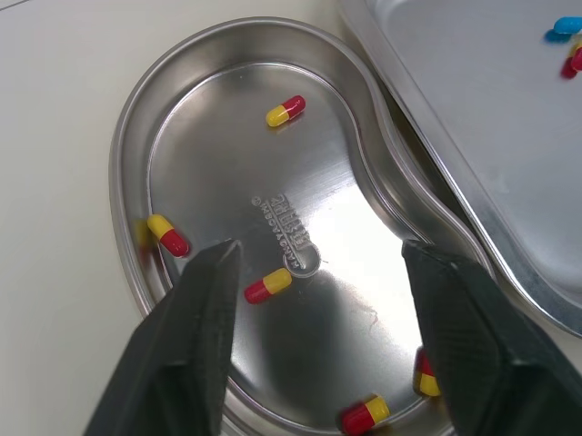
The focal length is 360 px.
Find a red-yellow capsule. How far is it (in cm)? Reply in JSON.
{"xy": [277, 281], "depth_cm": 14.4}
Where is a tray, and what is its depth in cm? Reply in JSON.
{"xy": [198, 159], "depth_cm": 16.6}
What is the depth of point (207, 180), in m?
0.163
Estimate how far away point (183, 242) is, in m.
0.149
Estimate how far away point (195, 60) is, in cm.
16.9
